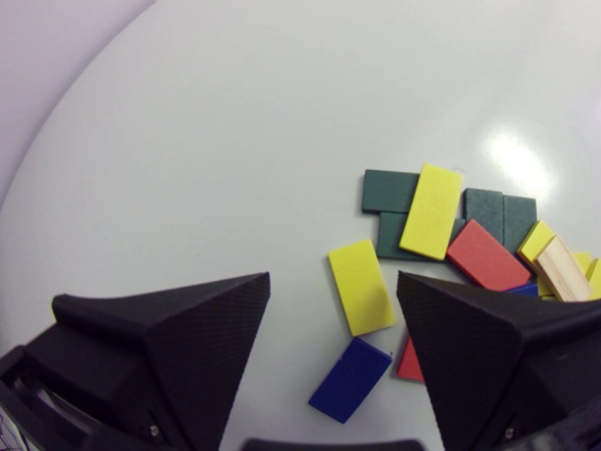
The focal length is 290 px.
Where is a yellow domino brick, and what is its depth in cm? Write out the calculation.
Position in the image: (353, 259)
Edges: (348, 245), (374, 330)
Span in pixels = √((374 - 348)² + (330 - 245)²) = 89 px
Physical span ≈ 4.2 cm
Depth = focal length · physical span / span in pixels = 290 · 4.2 / 89 = 13.7 cm
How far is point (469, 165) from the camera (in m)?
0.137
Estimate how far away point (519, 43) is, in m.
0.155
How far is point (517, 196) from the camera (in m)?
0.124
